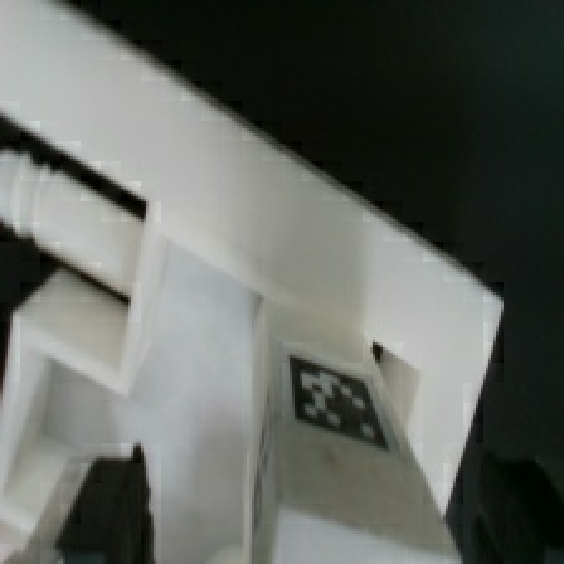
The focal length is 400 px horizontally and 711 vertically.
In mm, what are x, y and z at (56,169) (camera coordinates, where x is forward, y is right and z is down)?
(134, -77, -20)

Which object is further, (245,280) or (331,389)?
(245,280)

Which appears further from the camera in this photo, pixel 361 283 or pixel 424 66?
pixel 424 66

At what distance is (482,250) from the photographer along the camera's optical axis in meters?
0.15

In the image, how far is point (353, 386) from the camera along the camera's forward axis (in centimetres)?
9.5

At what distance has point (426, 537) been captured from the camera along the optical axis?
0.211ft

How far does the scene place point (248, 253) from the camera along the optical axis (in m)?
0.12

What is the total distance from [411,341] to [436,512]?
5.4 cm

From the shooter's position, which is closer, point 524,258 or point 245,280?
point 245,280

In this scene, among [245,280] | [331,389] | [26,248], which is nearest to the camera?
[331,389]

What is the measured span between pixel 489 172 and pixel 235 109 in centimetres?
9.3

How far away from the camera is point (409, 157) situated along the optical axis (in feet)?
0.47

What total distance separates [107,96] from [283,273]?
55 millimetres

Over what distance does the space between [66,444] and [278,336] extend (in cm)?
9.5

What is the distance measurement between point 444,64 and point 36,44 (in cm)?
12.5

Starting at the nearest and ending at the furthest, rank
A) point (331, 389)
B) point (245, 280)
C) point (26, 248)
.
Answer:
point (331, 389) → point (245, 280) → point (26, 248)

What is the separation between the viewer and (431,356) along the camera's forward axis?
0.12 metres

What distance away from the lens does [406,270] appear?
0.386 ft

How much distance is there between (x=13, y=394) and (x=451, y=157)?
0.15 meters

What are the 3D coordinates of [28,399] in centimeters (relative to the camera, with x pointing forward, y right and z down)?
(13.2, -8.5, 2.3)

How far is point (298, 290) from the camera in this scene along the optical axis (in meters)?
0.12

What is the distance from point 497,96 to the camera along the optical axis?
14.3 cm

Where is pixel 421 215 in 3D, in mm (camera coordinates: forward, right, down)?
(147, 50, -13)
